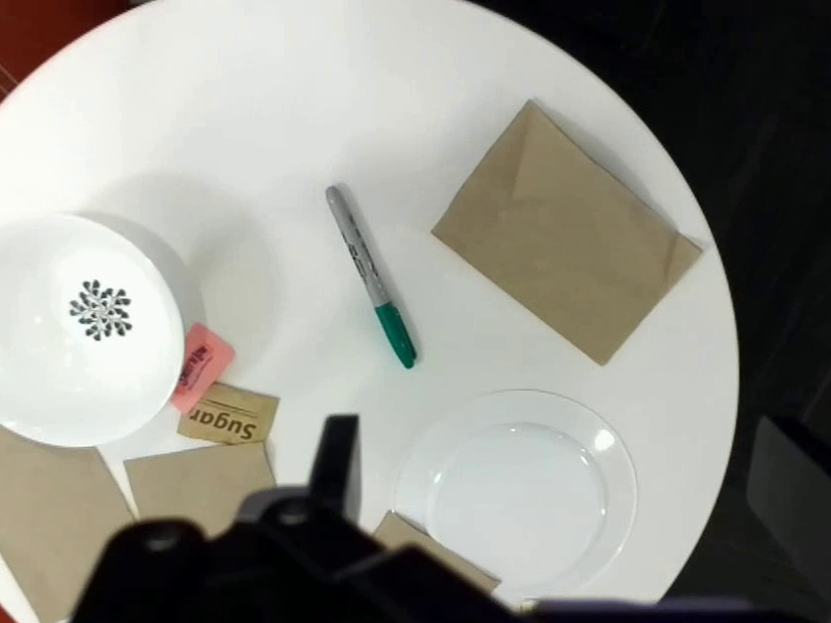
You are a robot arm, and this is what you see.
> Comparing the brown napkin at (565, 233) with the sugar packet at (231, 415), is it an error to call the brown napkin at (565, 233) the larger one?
No
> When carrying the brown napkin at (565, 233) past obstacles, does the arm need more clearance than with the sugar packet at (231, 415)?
Yes
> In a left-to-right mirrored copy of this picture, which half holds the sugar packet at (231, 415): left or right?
Right
